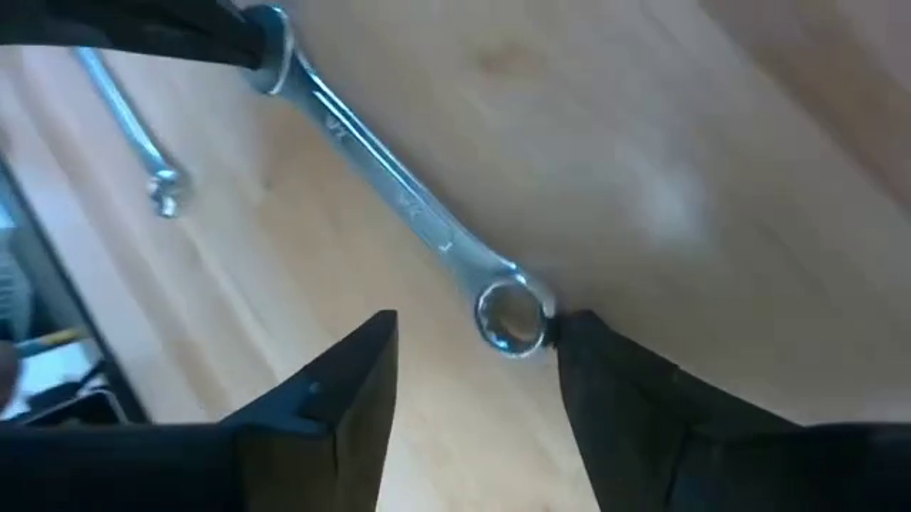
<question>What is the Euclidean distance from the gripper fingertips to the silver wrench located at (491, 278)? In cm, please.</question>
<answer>1.3 cm, roughly.</answer>
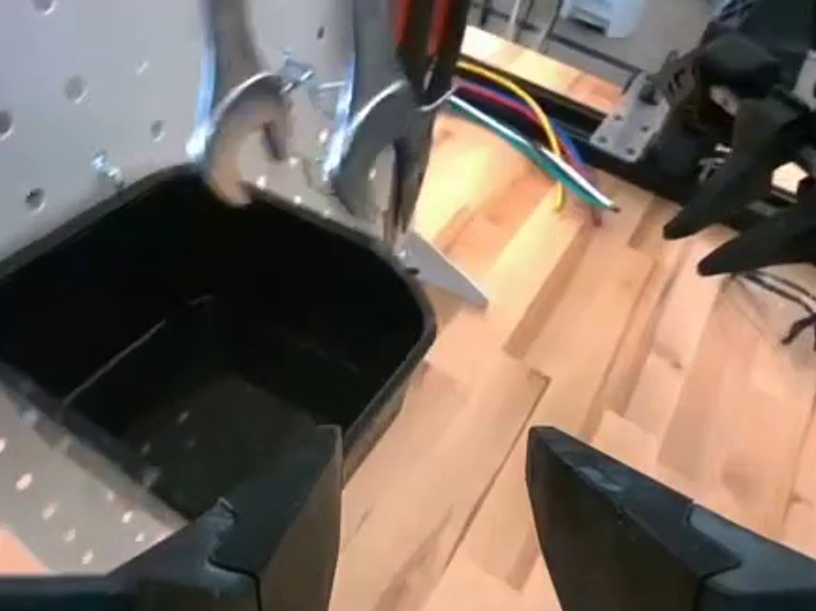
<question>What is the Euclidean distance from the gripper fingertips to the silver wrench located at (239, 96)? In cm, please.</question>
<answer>16.7 cm, roughly.</answer>
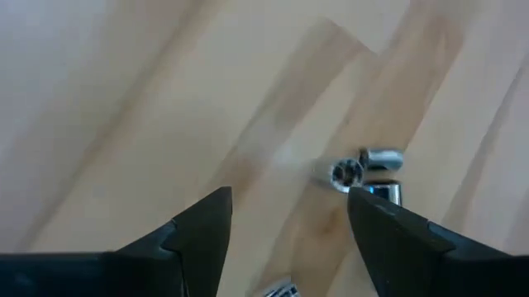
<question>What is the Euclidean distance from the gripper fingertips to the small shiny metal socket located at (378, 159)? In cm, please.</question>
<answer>6.1 cm, roughly.</answer>
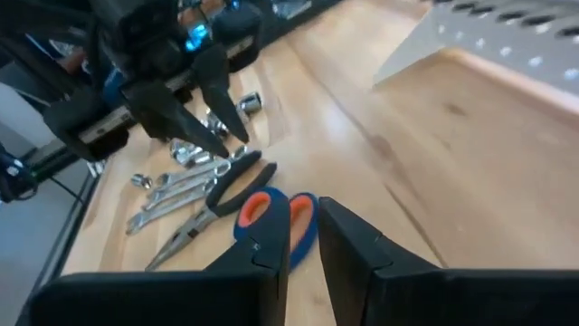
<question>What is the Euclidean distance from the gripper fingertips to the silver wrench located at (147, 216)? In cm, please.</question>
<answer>28.8 cm, roughly.</answer>
